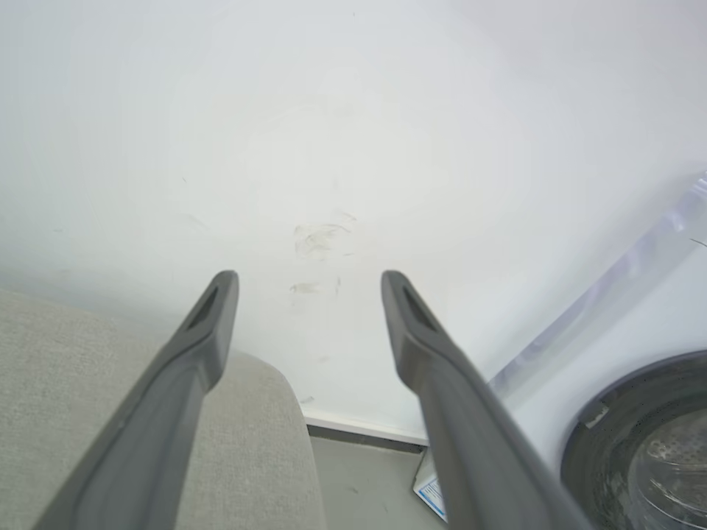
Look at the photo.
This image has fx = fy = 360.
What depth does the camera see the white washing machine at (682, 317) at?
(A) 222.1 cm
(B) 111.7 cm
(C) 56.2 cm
C
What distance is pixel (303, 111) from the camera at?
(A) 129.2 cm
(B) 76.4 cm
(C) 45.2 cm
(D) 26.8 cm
C
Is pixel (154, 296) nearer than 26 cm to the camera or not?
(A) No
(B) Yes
A
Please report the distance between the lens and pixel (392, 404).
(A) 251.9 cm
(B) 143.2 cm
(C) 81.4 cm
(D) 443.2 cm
C
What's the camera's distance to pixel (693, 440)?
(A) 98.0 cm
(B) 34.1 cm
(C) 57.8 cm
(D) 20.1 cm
C
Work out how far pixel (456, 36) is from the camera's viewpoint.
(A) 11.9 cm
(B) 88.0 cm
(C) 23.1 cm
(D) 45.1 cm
D
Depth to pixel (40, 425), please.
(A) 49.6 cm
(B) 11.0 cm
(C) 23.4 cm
C
